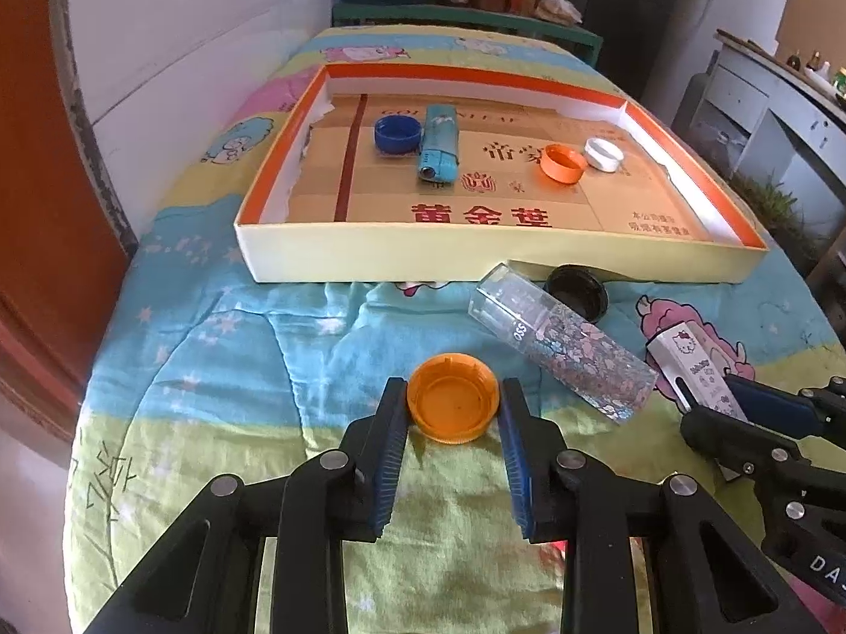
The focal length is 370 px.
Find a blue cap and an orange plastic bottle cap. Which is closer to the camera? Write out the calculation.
Blue cap: pixel (397, 134), depth ≈ 22.4 cm
Orange plastic bottle cap: pixel (454, 392), depth ≈ 12.5 cm
Comparison: 12.5 < 22.4
Closer: orange plastic bottle cap
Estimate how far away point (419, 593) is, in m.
0.09
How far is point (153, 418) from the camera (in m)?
0.10
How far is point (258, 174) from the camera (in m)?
0.15
